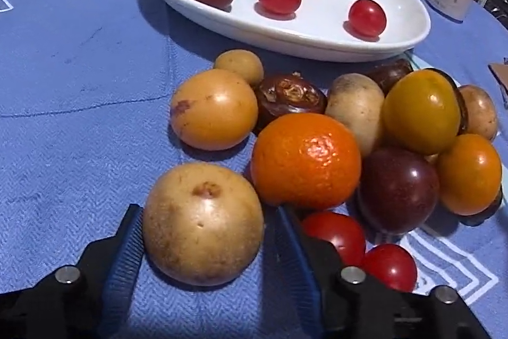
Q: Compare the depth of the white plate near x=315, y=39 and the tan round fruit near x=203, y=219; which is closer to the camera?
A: tan round fruit
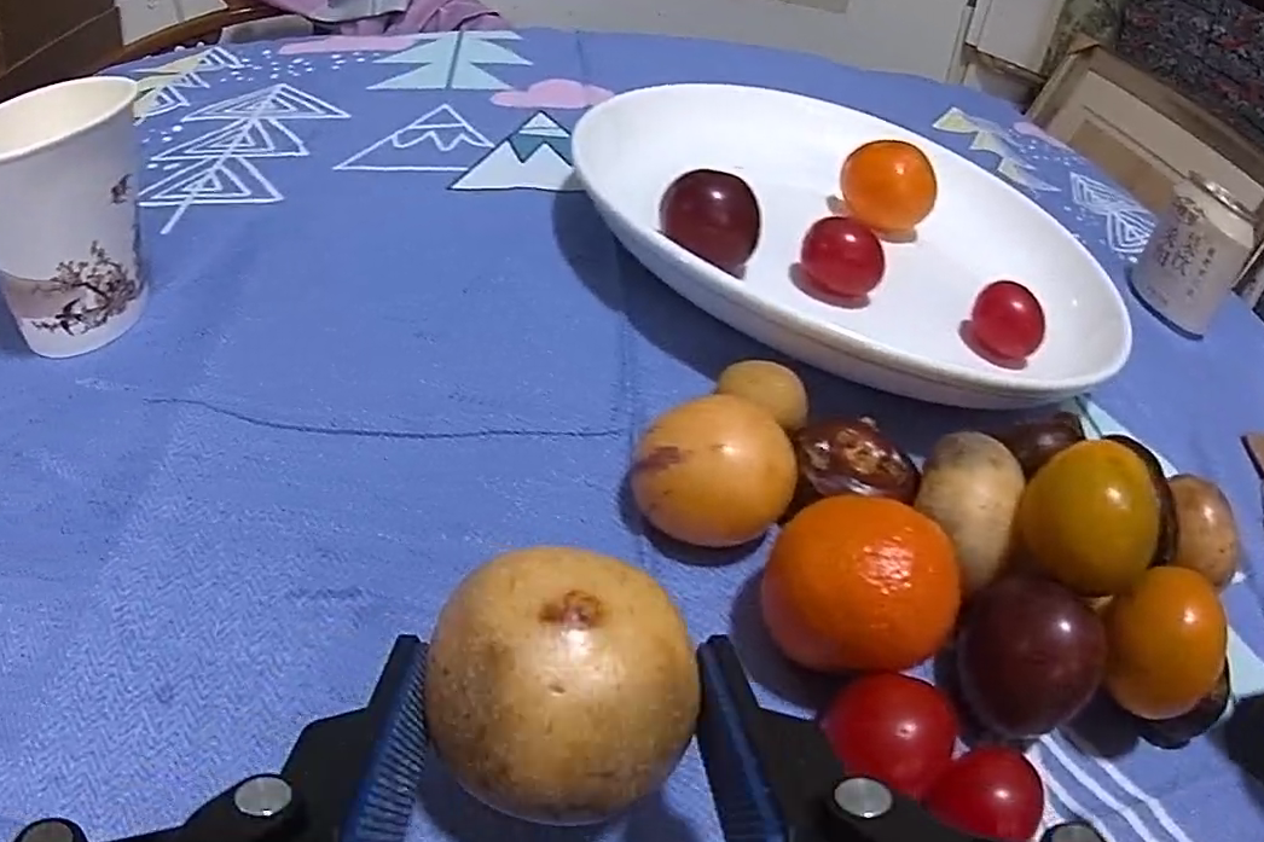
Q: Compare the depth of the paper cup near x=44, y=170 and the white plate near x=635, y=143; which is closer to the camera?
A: paper cup
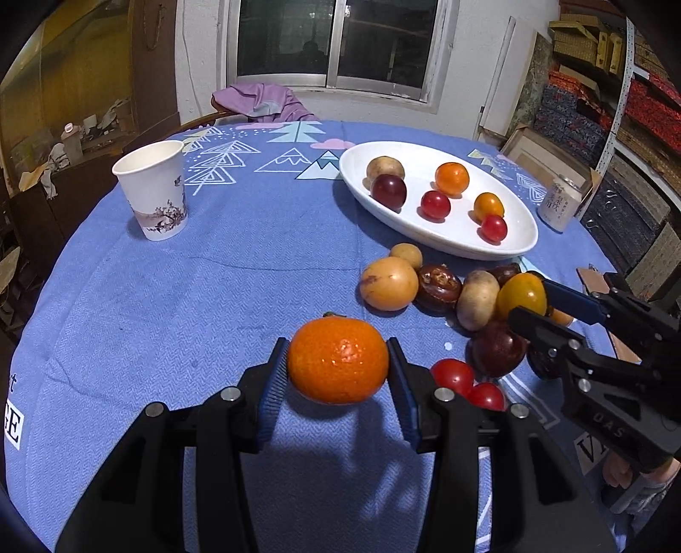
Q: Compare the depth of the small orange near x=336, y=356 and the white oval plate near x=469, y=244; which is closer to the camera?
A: small orange
